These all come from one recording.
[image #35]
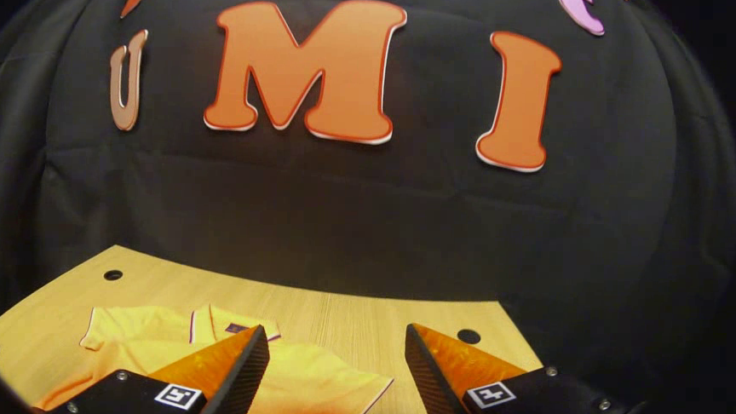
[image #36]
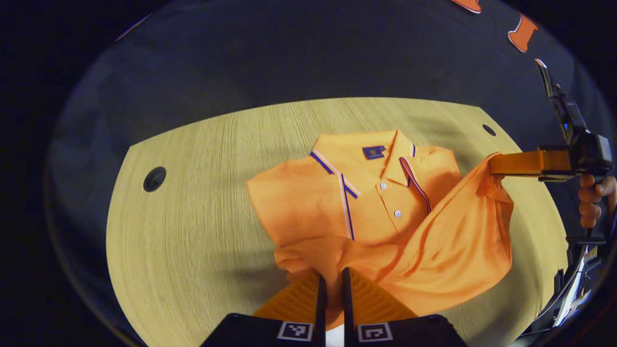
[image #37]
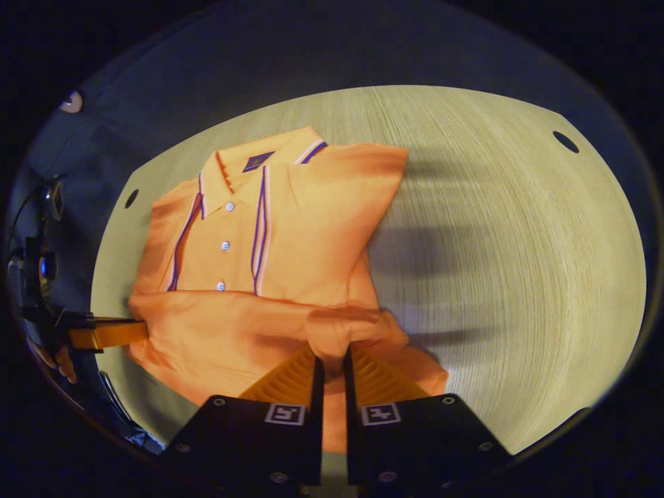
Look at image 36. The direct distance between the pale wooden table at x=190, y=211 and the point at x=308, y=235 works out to 19.0 cm.
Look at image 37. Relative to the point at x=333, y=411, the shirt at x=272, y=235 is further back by 6.2 cm.
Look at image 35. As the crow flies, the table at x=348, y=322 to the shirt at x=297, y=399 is 21.9 cm.
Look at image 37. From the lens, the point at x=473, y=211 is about 15.1 cm away.
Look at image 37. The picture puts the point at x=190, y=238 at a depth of 20.4 cm.
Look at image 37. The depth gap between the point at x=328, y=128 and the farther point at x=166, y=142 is 11.0 cm.
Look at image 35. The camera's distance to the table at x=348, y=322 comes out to 47.9 cm.
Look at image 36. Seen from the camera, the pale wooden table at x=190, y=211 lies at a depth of 25.7 cm.
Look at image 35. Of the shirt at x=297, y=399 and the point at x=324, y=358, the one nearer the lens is the shirt at x=297, y=399.
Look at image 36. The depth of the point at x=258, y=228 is 24.0 cm.
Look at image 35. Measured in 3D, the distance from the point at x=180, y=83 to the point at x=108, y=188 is 39.2 cm.
